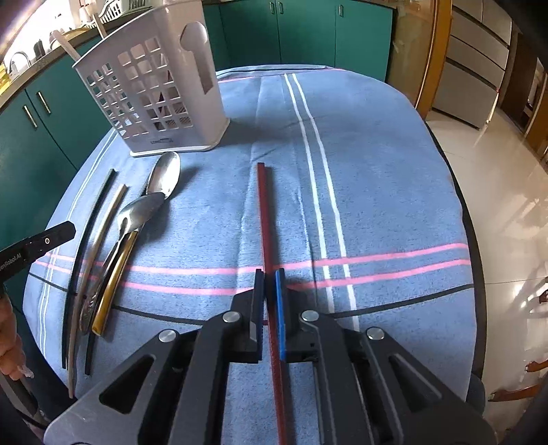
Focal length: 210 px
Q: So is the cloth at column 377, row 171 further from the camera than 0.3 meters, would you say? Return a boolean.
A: False
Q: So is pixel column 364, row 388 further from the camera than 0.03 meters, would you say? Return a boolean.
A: True
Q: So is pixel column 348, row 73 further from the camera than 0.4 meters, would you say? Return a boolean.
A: False
